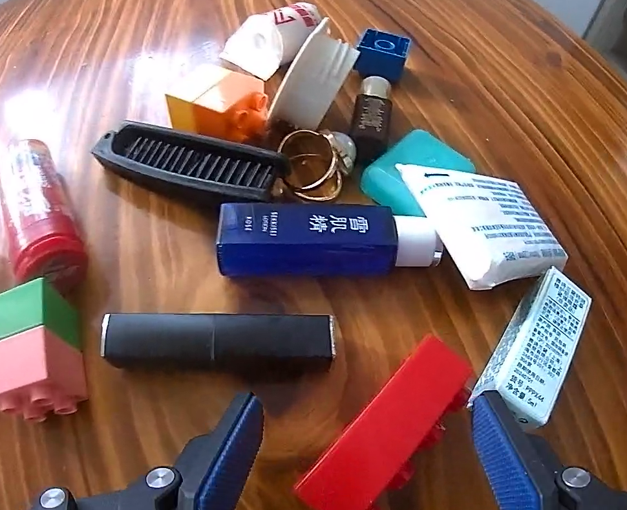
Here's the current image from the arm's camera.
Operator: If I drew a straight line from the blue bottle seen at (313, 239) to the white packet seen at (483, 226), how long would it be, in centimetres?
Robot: Around 6.5 cm
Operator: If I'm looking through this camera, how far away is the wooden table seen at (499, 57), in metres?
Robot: Around 0.290 m
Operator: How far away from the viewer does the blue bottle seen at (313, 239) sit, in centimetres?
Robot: Around 14.6 cm
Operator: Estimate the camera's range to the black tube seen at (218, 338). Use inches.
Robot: Around 5.0 in
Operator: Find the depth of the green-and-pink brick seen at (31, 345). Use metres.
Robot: Around 0.108 m
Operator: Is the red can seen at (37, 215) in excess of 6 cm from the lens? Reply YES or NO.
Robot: YES
